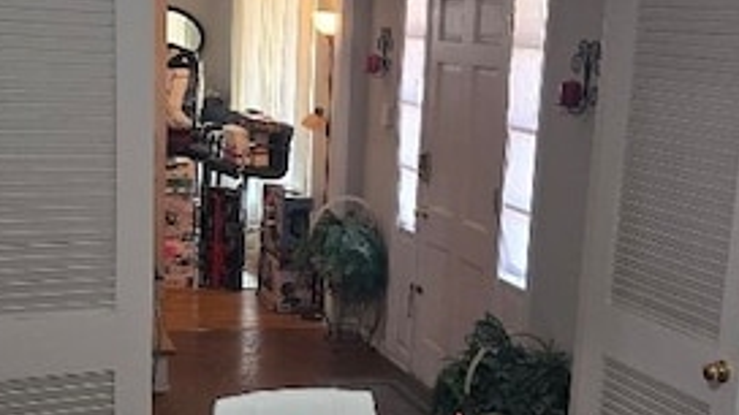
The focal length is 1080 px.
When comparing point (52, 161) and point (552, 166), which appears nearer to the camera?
point (52, 161)

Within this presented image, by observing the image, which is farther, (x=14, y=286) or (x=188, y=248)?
(x=188, y=248)

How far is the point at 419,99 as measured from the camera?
547cm

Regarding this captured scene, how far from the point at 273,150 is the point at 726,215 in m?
4.84

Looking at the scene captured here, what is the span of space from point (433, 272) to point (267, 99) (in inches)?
157

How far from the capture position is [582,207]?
154 inches

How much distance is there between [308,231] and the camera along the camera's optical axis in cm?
657

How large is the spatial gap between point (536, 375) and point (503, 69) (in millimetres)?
1439

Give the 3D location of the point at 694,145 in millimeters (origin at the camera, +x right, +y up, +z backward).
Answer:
(906, 172, -3030)

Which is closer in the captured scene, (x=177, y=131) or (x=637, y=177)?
(x=637, y=177)

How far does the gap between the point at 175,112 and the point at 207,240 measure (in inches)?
73.3

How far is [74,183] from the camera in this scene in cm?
286

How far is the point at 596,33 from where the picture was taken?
384 centimetres

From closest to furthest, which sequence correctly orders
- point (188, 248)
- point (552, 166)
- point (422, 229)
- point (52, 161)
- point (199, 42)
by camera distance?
point (52, 161), point (552, 166), point (422, 229), point (188, 248), point (199, 42)

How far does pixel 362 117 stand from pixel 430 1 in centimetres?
112

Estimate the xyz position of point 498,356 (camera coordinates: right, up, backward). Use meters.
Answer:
(0.46, -0.54, -3.83)

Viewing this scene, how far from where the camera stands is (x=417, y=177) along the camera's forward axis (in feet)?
18.0

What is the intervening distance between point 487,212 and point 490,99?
50cm

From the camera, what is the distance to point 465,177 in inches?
195

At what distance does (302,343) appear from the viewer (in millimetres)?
6004

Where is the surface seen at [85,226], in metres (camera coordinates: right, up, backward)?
(-0.76, -0.05, -2.90)

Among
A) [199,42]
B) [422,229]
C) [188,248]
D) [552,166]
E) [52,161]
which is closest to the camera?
[52,161]

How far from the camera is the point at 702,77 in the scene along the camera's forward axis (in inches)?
118
